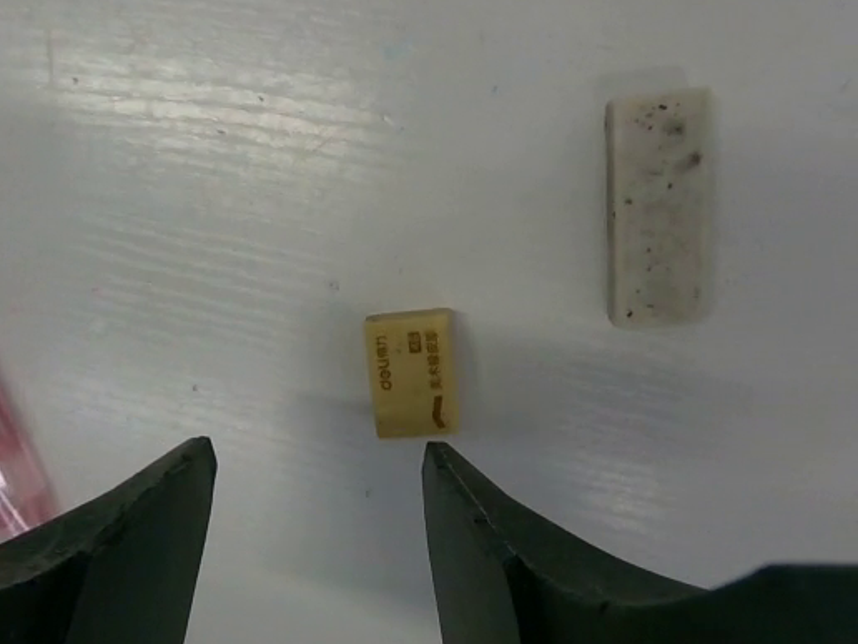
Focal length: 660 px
Along the gripper's pointing direction, how far is the fingertip plane from the tan eraser at [409, 373] in m?
=> About 0.028 m.
Is the speckled white eraser at [659, 205] still farther away than 0.02 m along the line the tool tip is pointing?
=> Yes.
How far should you strafe to line up with the tan eraser at [409, 373] in m?
=> Right by 0.024 m.
